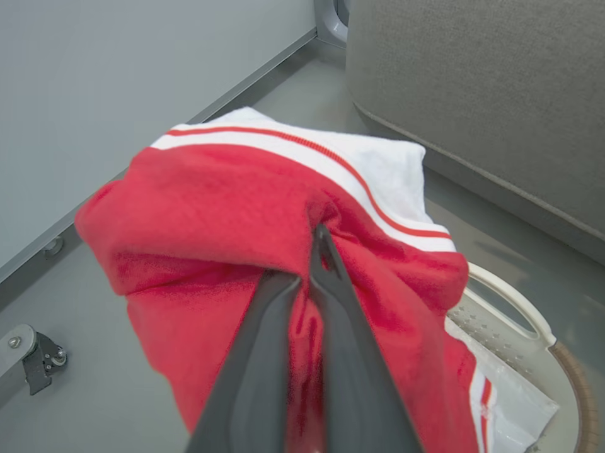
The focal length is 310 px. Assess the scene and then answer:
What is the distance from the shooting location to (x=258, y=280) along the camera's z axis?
84 millimetres

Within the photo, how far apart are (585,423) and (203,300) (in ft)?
1.007

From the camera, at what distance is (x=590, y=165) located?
0.275 metres

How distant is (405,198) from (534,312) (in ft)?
0.638

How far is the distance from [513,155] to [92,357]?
0.601m

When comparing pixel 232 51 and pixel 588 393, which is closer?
pixel 588 393

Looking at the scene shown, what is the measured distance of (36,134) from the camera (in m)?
0.369

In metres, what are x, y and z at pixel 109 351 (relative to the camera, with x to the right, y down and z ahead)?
(-0.278, 0.181, 0.433)

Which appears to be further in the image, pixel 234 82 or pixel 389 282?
pixel 234 82

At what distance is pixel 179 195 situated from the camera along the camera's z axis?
8.8 centimetres

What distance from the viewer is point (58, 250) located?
520mm

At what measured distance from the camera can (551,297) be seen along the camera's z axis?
401mm

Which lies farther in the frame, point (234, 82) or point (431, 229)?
point (234, 82)

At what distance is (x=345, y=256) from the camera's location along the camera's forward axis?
0.100 meters

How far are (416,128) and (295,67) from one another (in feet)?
1.368

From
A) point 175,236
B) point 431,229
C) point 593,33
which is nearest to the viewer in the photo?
point 175,236

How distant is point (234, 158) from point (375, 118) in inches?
15.02

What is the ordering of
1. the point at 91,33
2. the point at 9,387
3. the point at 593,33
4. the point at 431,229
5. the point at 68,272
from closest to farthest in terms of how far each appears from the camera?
1. the point at 431,229
2. the point at 593,33
3. the point at 91,33
4. the point at 9,387
5. the point at 68,272

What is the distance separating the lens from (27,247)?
43.8 centimetres

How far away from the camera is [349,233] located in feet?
0.362

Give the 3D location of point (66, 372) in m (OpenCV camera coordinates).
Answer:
(-0.338, 0.210, 0.424)

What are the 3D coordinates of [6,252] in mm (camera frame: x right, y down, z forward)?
(-427, 38, 417)

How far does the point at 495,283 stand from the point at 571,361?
8.1 centimetres
